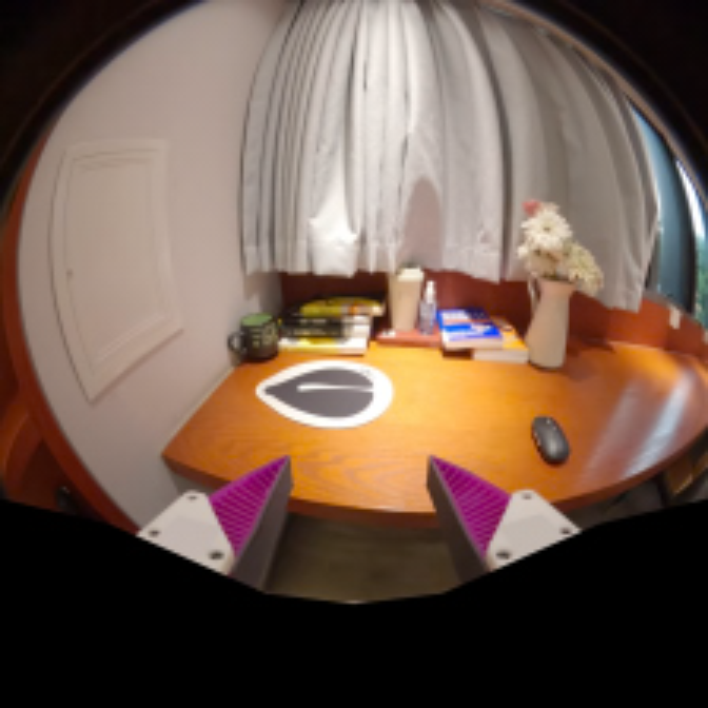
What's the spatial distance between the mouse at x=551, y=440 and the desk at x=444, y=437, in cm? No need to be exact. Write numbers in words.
Eighteen centimetres.
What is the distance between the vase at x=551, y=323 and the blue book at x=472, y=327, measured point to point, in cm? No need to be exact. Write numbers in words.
Twenty-one centimetres.
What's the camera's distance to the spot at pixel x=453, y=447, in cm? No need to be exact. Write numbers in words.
Thirty-eight centimetres.
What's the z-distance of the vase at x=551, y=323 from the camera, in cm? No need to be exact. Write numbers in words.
Fifty-three centimetres.
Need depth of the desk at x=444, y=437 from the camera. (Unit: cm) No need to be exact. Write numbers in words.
Forty centimetres.
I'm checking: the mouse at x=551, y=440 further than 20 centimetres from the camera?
Yes.
